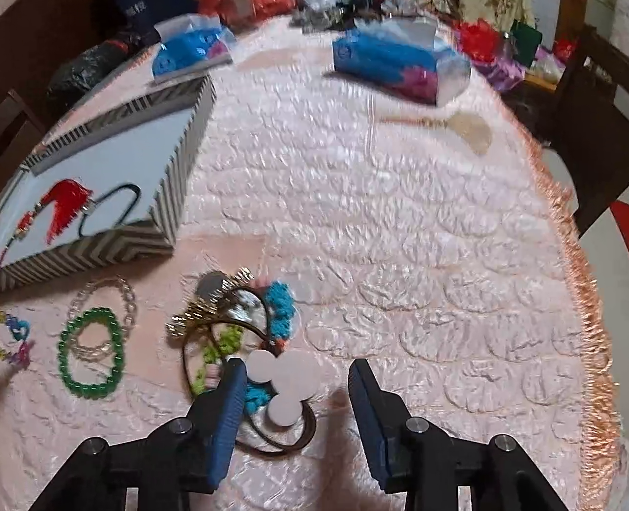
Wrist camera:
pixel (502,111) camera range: 261 millimetres
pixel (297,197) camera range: 202 millimetres
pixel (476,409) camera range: 117 millimetres
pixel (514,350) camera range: 131 millimetres
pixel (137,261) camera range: 184 millimetres
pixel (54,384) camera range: 136 millimetres
